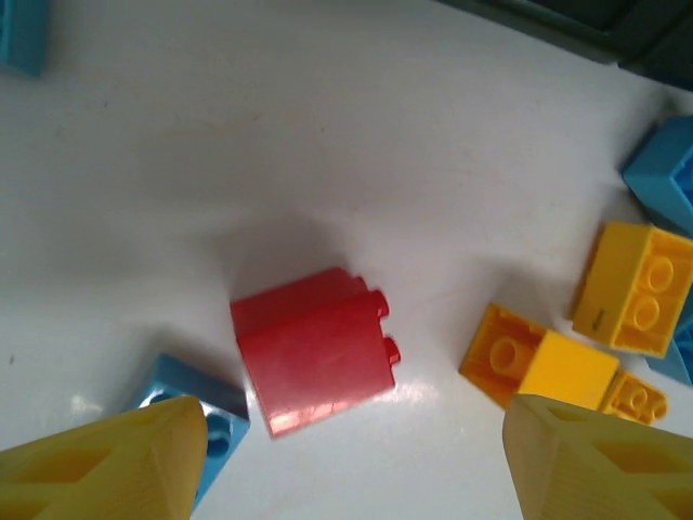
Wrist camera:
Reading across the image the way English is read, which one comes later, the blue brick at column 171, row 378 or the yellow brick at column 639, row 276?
the yellow brick
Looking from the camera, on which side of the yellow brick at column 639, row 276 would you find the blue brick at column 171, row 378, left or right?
left
